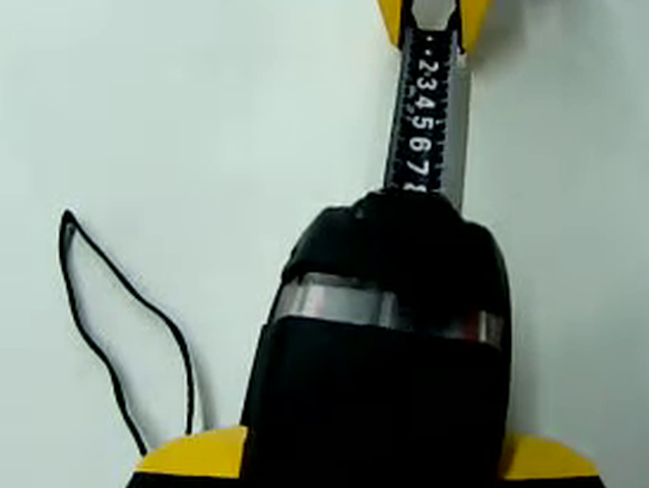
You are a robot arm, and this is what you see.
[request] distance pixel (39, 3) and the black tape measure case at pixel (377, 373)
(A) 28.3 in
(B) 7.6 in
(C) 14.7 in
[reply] C
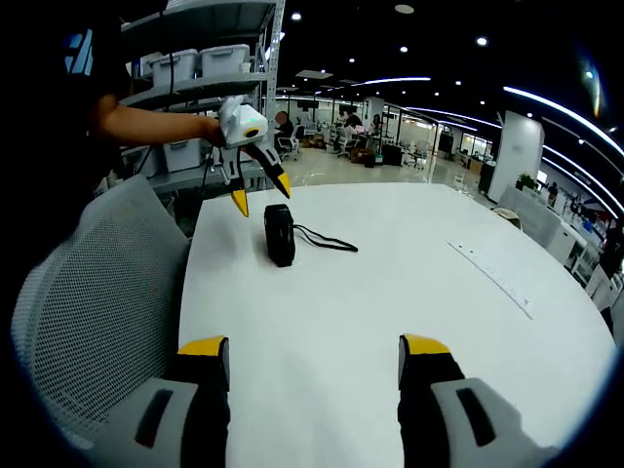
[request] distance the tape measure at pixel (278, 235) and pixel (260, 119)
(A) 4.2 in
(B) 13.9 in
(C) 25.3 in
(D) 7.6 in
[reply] D
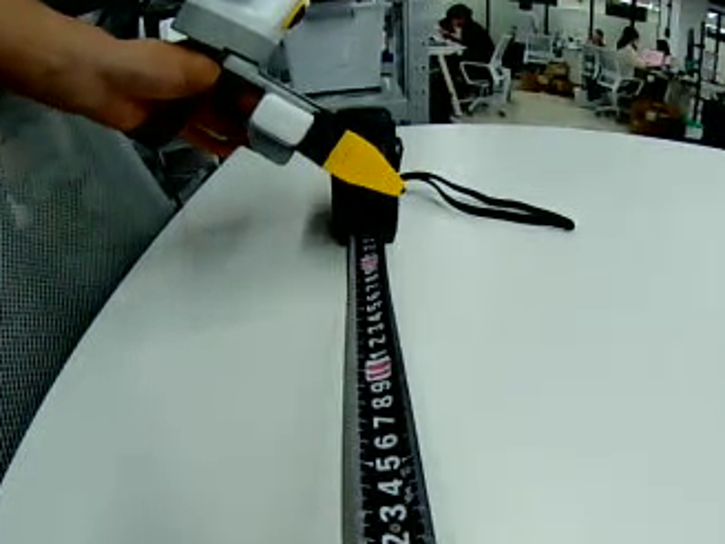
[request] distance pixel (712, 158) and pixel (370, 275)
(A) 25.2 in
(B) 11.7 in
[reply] A
